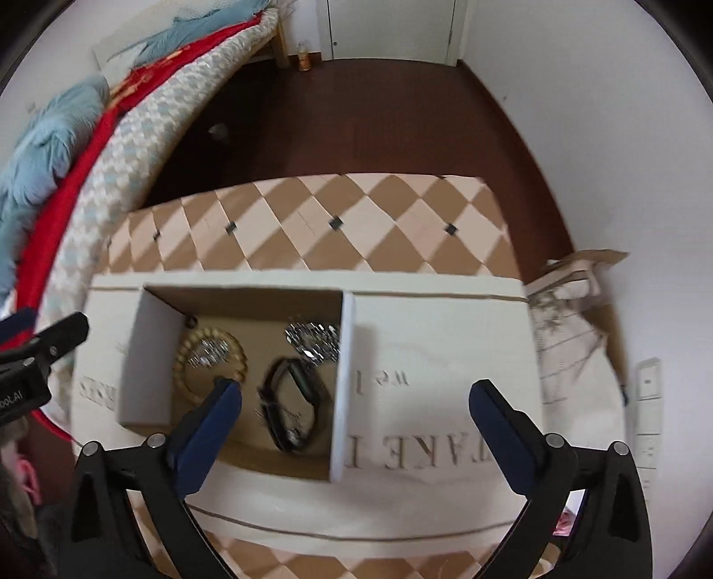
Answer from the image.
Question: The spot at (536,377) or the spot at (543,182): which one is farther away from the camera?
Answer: The farther one is the spot at (543,182).

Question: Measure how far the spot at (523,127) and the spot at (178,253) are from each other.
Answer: Roughly 1.307 meters in a straight line.

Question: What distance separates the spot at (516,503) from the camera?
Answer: Somewhere near 0.171 meters.

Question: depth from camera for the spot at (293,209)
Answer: I'd say 0.284 meters.

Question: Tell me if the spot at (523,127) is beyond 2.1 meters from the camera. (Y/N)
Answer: N

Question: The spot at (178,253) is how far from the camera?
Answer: It's about 0.272 meters away.

